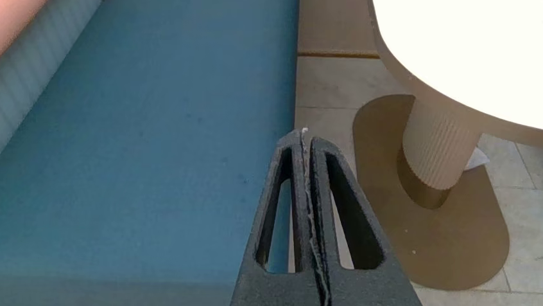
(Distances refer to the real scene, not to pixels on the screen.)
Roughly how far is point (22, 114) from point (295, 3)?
0.71m

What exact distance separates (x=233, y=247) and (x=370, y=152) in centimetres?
87.5

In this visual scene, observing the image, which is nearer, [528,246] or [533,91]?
[533,91]

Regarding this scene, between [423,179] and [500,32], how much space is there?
0.76m

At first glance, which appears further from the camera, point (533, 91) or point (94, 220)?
point (94, 220)

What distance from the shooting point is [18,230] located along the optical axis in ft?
1.98

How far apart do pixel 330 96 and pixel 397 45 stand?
46.18 inches

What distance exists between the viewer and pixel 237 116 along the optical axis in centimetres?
77.1

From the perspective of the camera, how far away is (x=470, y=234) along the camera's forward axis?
1.16 meters

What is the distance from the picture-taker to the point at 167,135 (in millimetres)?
737

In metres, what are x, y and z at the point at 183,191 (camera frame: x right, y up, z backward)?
(-0.138, -0.060, -0.653)

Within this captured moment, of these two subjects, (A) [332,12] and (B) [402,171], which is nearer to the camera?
(B) [402,171]

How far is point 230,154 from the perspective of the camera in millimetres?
707

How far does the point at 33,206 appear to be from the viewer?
63.3 centimetres

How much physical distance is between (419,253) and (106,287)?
32.73 inches

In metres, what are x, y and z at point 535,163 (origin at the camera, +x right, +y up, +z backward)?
(0.858, -0.035, -1.372)

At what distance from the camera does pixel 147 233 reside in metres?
0.60

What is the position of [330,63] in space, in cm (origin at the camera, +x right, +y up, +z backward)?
(23.7, 35.9, -171.3)

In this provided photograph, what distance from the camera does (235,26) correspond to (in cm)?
98.3

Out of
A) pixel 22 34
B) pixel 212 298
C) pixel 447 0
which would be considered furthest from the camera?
pixel 22 34

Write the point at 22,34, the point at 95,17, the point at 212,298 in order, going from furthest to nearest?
1. the point at 95,17
2. the point at 22,34
3. the point at 212,298

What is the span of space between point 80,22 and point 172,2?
0.746 ft

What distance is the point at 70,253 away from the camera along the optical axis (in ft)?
1.89
